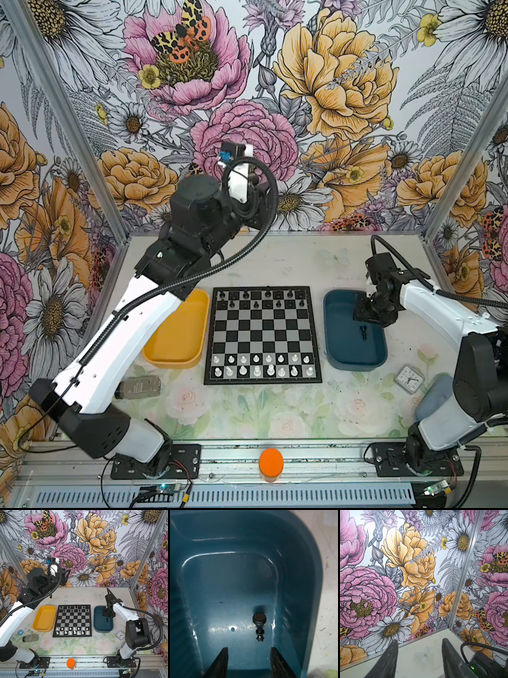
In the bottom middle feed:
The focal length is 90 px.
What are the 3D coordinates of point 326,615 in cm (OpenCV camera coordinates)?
(10.9, 3.0, 14.6)

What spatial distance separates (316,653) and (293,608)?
12.3 cm

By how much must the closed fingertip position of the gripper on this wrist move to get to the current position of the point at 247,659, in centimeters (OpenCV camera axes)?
(-0.6, 5.5, 7.1)

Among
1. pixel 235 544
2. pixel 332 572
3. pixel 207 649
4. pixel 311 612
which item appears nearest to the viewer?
pixel 311 612

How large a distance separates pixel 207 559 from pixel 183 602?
0.068 metres

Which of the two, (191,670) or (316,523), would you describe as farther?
(191,670)

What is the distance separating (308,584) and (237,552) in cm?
8.6

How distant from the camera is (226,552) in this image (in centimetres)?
11.8

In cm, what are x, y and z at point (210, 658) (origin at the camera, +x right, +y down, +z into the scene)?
(-7.8, 10.9, 15.9)

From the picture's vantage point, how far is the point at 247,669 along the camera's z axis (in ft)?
0.555

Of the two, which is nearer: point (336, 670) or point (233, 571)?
point (233, 571)

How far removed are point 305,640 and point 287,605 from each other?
4.0cm

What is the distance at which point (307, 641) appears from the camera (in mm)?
77

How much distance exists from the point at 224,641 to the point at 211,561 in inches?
4.60

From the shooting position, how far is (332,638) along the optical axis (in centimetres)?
15.6

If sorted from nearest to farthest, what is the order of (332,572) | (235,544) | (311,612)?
(311,612) → (235,544) → (332,572)

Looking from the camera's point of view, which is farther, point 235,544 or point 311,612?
point 235,544

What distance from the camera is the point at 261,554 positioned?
0.119 m

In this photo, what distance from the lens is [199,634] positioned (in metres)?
0.147

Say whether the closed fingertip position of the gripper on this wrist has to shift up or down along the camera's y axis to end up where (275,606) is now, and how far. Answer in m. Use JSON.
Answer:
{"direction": "up", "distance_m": 0.038}

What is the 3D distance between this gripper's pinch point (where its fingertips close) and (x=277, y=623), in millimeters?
64

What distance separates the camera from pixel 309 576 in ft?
0.233

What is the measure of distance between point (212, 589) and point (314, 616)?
0.120m

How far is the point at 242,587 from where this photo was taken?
0.130 m

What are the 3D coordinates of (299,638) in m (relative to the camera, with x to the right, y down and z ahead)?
(0.042, 0.039, 0.088)

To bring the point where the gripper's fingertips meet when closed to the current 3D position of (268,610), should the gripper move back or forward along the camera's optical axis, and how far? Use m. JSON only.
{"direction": "forward", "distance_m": 0.047}

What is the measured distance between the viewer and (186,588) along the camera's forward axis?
0.420 feet
